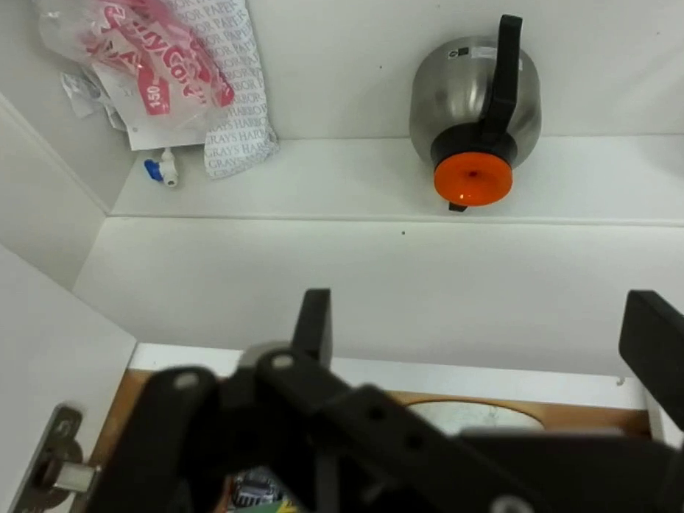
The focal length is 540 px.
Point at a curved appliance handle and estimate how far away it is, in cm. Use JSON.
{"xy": [502, 101], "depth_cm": 56.9}
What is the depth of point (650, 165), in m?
0.764
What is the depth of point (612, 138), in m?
0.796
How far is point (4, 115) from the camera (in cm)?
67.5
